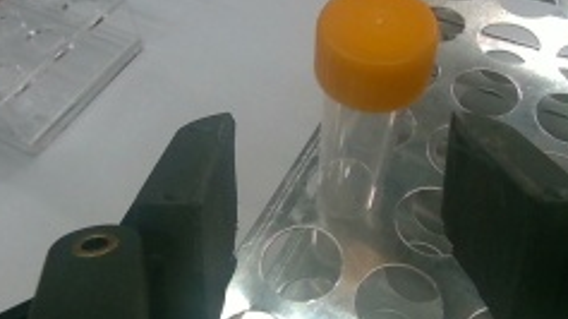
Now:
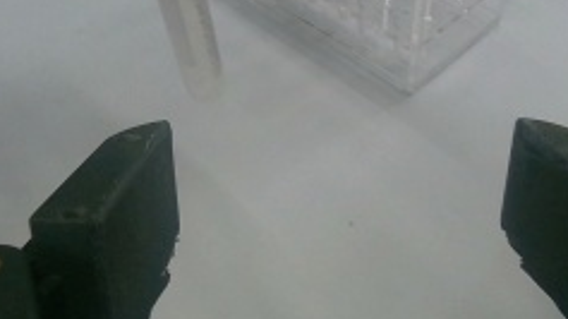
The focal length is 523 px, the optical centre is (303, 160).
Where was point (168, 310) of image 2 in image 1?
out of view
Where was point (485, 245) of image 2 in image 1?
out of view
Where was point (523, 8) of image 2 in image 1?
[174, 24]
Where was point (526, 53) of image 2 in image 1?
[172, 77]
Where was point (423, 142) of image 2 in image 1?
[46, 211]
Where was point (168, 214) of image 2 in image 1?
on the gripper
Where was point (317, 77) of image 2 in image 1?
out of view
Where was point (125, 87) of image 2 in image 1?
out of view
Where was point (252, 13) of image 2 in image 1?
out of view
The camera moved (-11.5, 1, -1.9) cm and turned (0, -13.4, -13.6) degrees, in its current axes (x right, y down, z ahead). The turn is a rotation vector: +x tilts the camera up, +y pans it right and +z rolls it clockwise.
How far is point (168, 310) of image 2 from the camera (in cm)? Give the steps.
Same point in image 1: out of view, so can't triangulate
Estimated depth ≈ 21.3 cm
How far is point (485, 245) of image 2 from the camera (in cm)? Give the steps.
Same point in image 1: out of view, so can't triangulate
Estimated depth ≈ 22.1 cm
